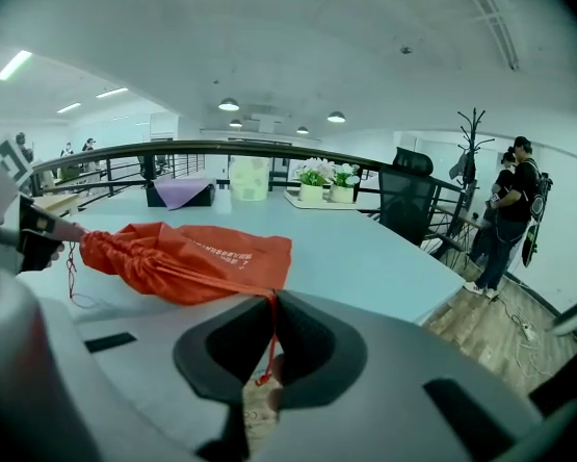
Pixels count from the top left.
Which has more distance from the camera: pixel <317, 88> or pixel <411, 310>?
pixel <317, 88>
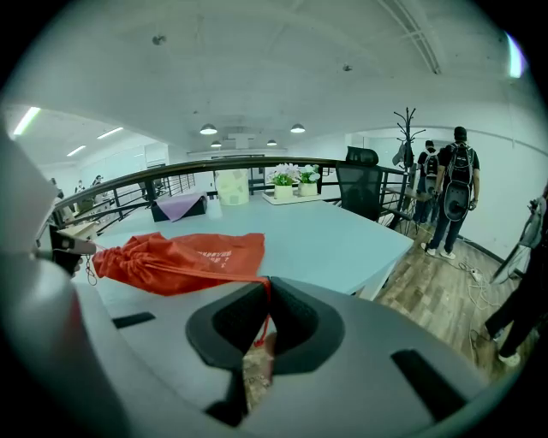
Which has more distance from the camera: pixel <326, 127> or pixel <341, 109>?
pixel <326, 127>
